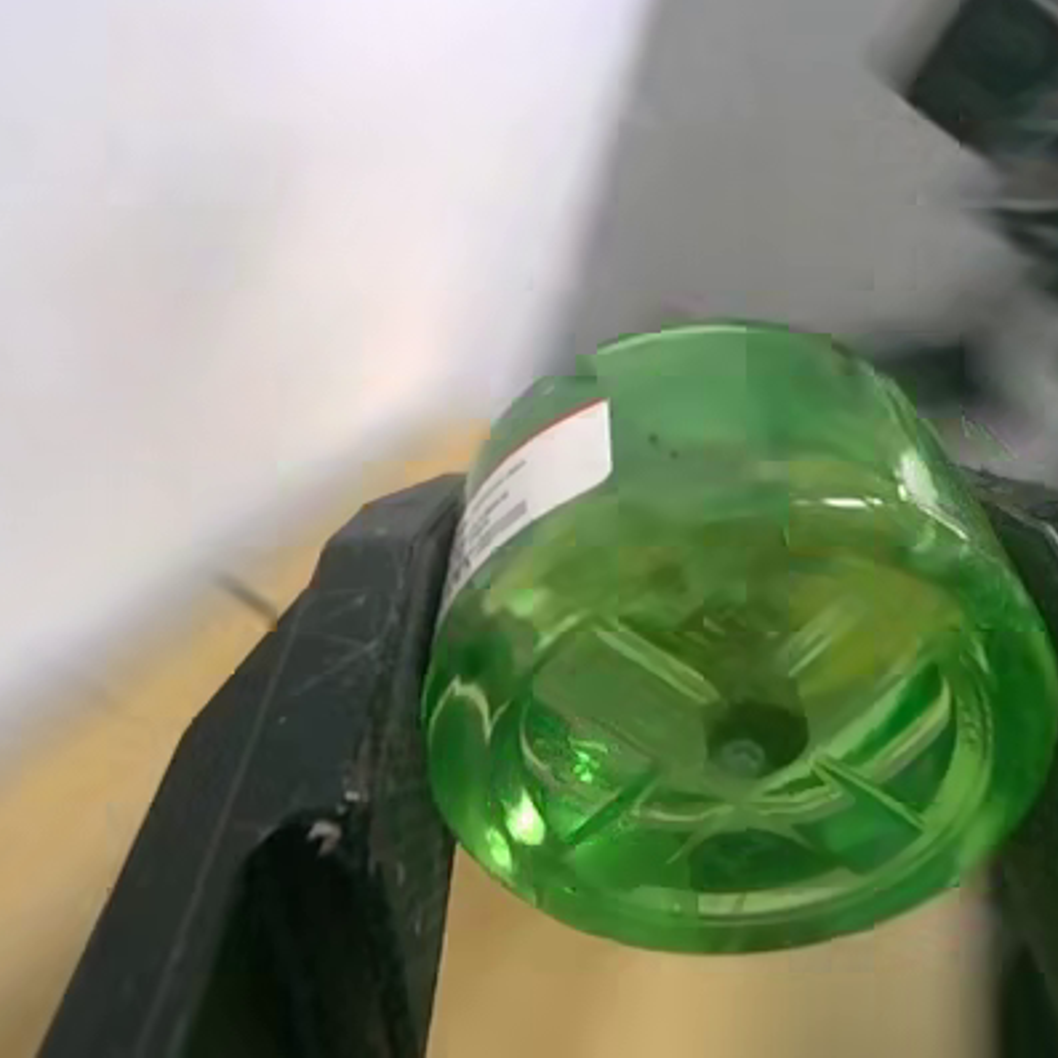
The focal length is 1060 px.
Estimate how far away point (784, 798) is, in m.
0.074
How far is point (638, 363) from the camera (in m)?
0.082
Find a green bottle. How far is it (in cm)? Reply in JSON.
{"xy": [739, 696], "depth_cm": 7.1}
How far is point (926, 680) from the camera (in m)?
0.070
